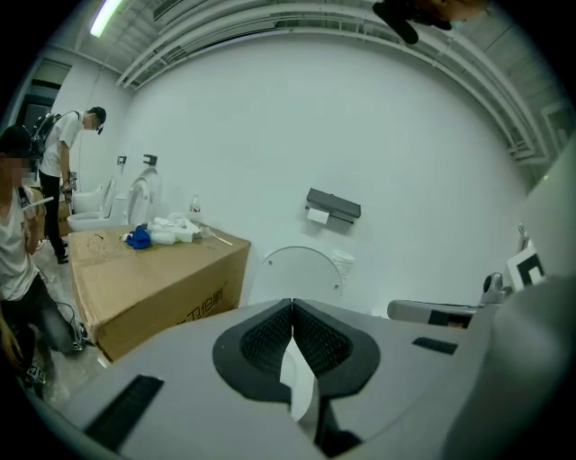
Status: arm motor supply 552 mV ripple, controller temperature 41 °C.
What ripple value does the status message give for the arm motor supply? The arm motor supply ripple is 552 mV.
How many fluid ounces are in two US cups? 16 fluid ounces.
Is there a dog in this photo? No, there is no dog in view.
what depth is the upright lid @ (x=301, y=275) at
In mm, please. 509
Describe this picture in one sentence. A fisheye view over a gripper shows a white-walled room with toilets, a large cardboard box with items on top, and two people on the left.
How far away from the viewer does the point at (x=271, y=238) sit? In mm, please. 825
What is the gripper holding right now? Nothing that can be seen.
